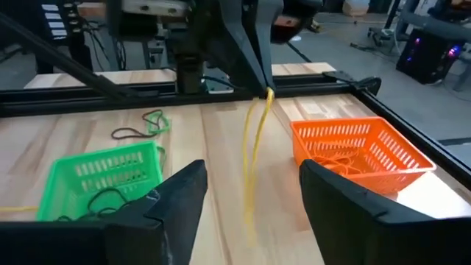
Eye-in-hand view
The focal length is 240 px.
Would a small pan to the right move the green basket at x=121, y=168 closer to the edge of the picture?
Yes
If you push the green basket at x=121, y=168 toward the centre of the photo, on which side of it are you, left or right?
Left
